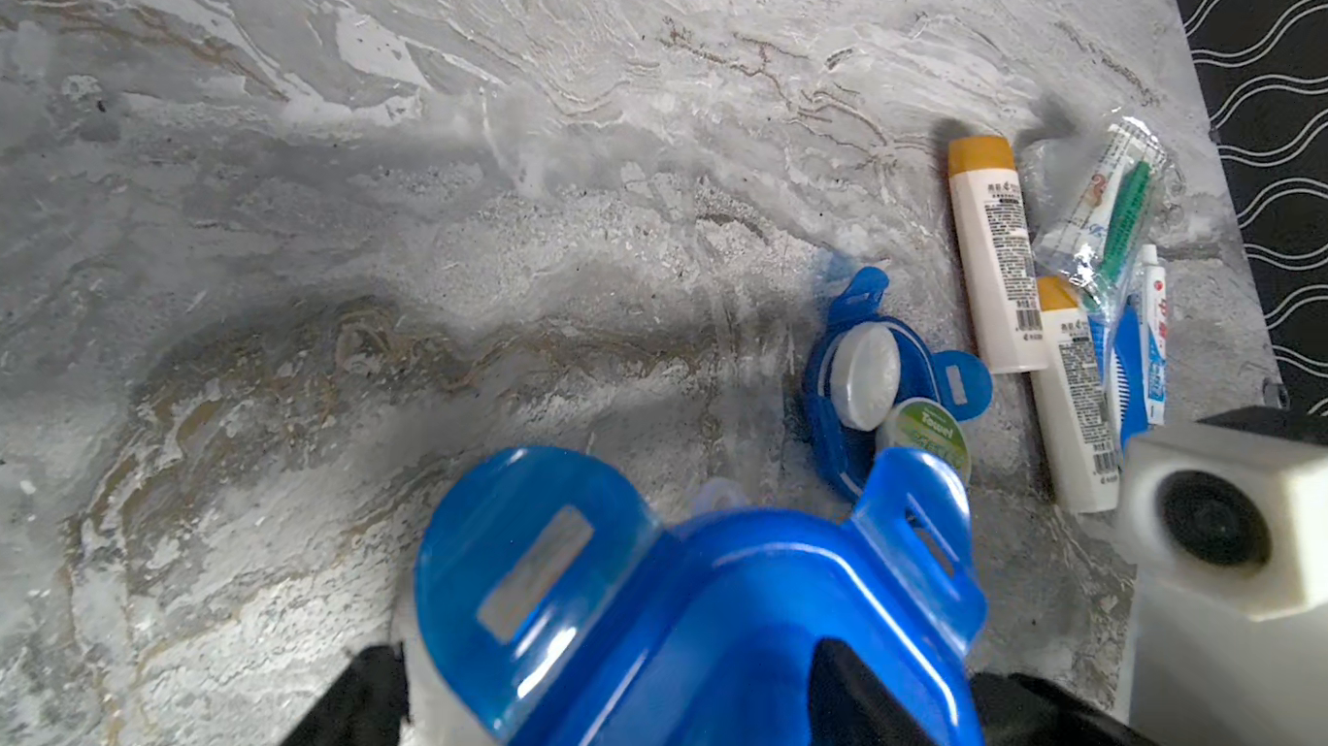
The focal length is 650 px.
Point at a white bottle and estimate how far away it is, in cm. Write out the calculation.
Pixel: (983, 178)
Endpoints: (977, 137), (1014, 371)
Apparent size = √((1014 - 977)² + (371 - 137)²) = 237 px
True size ≈ 11.2 cm
Depth = focal length · true size / apparent size = 650 · 11.2 / 237 = 30.7 cm
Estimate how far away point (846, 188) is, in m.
0.307
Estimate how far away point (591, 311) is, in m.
0.240
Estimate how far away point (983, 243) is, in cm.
32.7
